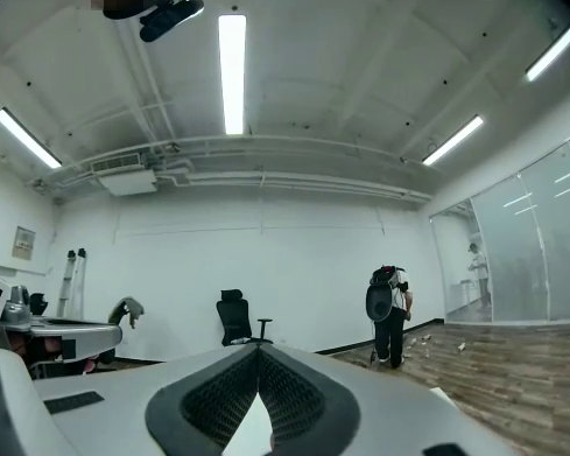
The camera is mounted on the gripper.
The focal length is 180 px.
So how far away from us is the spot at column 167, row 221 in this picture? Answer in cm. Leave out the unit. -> 244.4
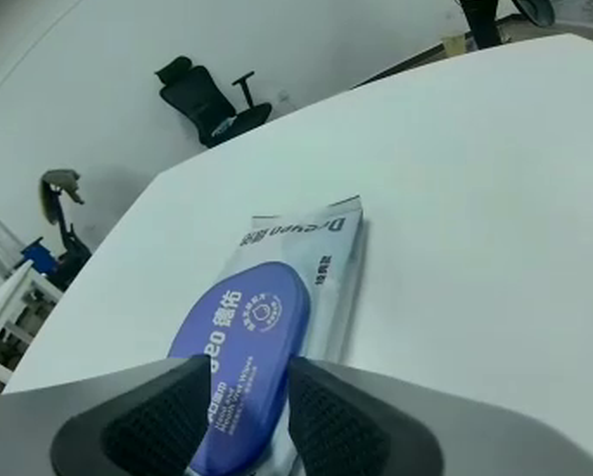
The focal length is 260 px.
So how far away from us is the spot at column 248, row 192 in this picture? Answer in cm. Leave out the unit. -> 33.5
